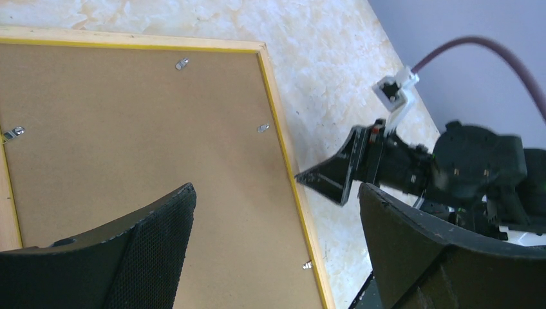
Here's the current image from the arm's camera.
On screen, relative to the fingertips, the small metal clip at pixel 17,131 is higher.
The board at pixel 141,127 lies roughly 248 mm from the fingertips.
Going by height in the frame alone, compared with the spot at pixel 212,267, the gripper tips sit higher.
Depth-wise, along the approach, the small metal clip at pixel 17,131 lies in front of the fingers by 108 mm.
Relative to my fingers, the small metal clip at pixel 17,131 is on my left.
